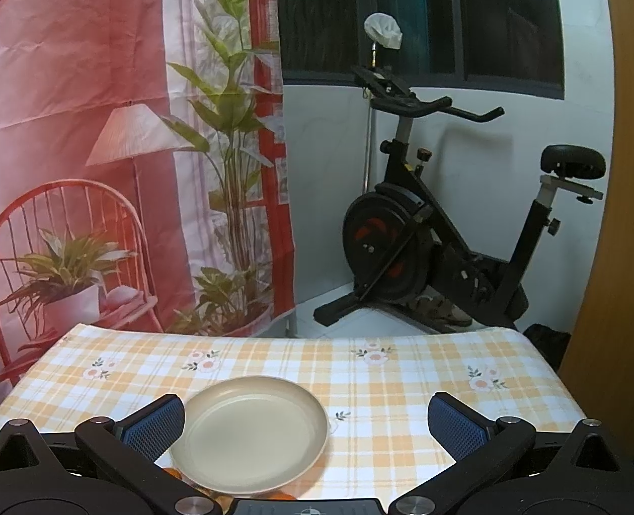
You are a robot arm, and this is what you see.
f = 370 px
> the spot at pixel (531, 448) or the spot at pixel (406, 185) nearer to camera
Format: JSON
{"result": "spot at pixel (531, 448)"}
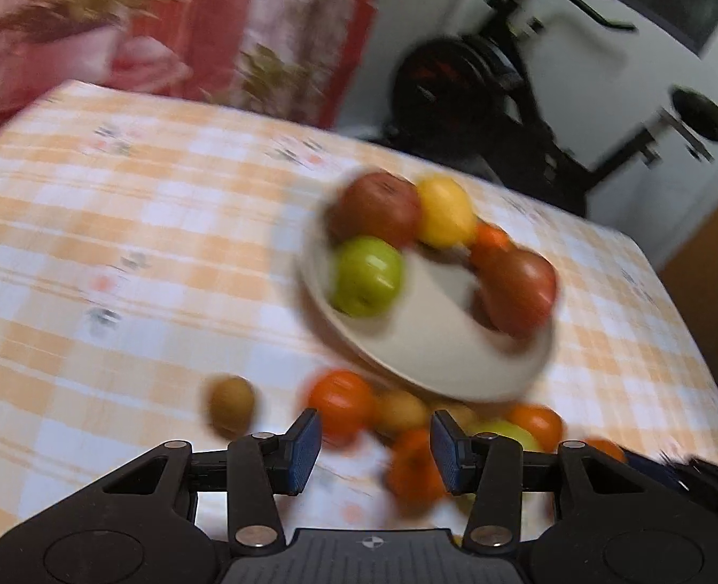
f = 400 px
> the spot at pixel (489, 335) or the spot at pixel (259, 16) nearer to camera
Format: JSON
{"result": "spot at pixel (489, 335)"}
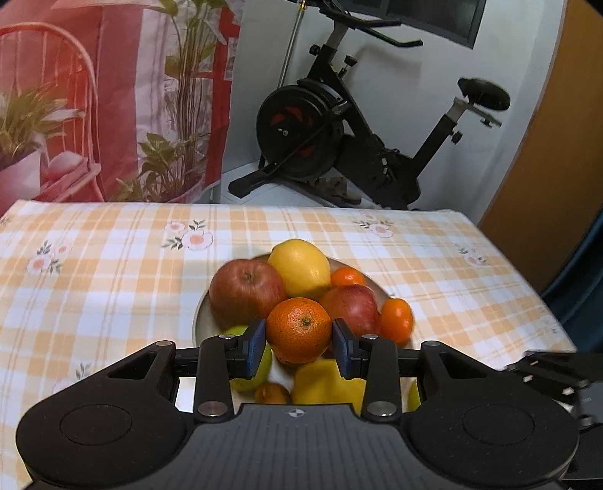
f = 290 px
> the spot at pixel (85, 90) or the spot at pixel (72, 296) nearer to camera
Format: JSON
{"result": "spot at pixel (72, 296)"}
